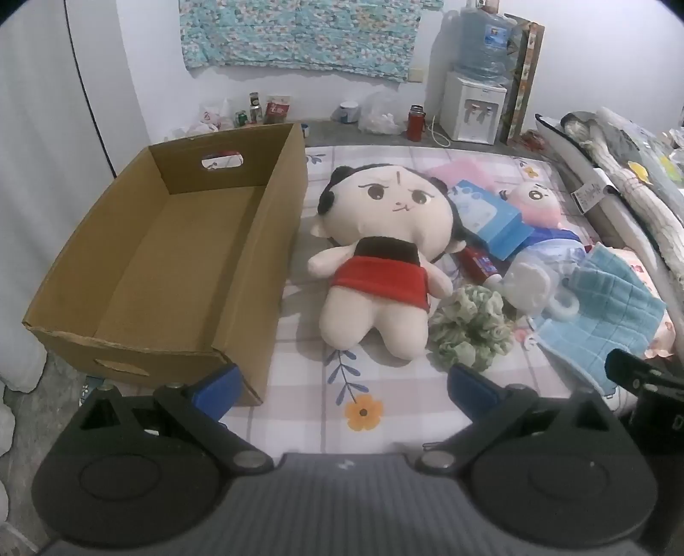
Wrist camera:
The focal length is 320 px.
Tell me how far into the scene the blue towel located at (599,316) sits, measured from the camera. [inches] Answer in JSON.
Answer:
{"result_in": 12.1}
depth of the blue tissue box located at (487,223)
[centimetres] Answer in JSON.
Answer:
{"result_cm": 37.7}
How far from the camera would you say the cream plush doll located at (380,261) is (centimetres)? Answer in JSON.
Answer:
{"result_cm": 29.0}
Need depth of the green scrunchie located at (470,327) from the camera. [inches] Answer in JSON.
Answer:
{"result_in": 11.3}
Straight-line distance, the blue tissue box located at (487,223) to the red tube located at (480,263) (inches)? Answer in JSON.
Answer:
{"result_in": 2.4}
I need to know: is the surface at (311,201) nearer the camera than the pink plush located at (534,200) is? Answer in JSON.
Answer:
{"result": false}
